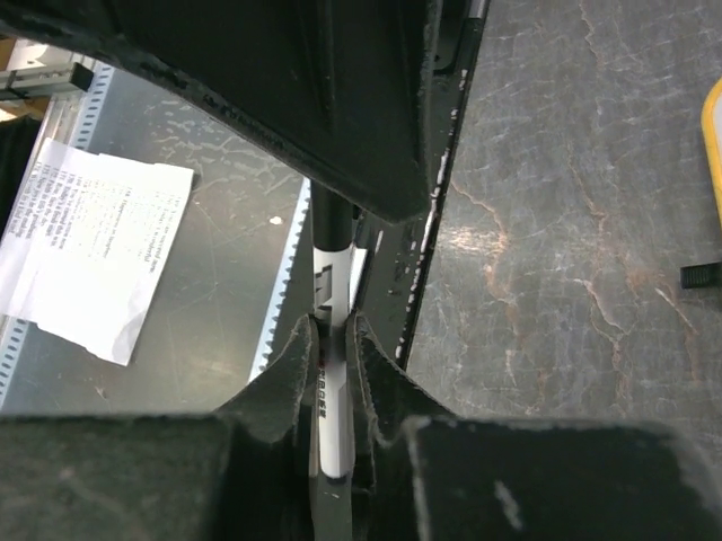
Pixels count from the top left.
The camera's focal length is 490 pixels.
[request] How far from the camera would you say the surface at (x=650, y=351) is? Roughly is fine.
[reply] Maybe 30 centimetres.
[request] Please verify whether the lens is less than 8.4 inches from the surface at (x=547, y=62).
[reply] No.
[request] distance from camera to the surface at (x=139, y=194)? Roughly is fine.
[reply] The depth is 52 centimetres.
